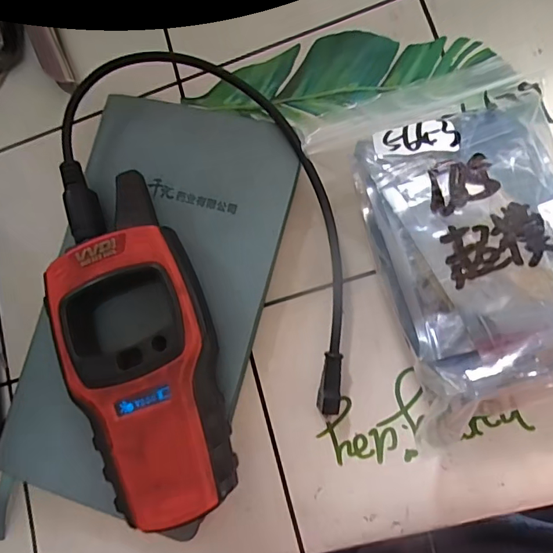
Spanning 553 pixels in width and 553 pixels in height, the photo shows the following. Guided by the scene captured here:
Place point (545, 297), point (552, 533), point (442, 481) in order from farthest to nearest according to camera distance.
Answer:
point (552, 533) → point (442, 481) → point (545, 297)

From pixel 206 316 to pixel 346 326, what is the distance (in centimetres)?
6.0

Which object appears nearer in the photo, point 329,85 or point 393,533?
point 393,533

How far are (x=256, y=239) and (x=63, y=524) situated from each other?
6.24 inches

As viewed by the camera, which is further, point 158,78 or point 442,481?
point 158,78

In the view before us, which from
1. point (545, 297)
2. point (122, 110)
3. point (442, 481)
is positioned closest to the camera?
point (545, 297)

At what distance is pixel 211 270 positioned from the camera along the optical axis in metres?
0.19

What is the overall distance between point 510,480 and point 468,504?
18mm

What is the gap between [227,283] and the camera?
7.52 inches

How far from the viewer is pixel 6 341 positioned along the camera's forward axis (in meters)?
0.23

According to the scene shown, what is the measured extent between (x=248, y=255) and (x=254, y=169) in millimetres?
38

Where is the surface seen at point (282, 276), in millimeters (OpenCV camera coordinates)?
(3, 0, 205)

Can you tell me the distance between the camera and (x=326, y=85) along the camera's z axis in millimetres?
214

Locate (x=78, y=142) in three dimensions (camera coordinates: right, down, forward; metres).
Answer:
(-0.089, -0.060, 0.207)

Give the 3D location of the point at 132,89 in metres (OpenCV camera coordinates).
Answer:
(-0.069, -0.089, 0.221)

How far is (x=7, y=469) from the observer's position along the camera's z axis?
202 millimetres

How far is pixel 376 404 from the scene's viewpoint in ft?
0.62

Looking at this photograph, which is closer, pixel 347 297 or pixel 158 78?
pixel 347 297

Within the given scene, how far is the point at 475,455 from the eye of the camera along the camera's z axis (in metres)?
0.18

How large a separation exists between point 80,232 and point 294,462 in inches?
5.19

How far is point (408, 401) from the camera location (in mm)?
188

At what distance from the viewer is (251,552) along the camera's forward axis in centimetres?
19.1

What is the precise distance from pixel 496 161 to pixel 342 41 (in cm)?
10.1
